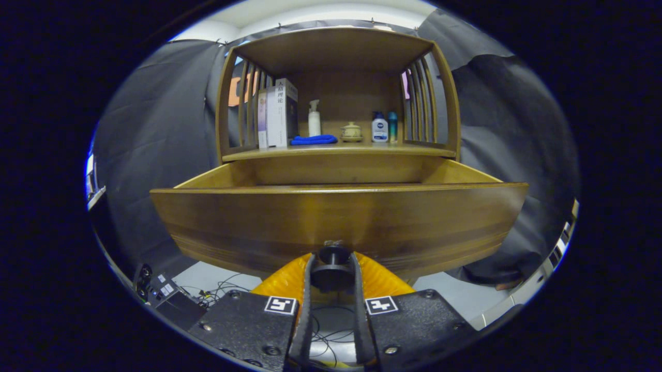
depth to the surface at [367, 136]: 24 in
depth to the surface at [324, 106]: 22 in
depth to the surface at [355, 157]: 16 in
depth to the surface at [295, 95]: 21 in
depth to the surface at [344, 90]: 21 in
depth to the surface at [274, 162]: 16 in
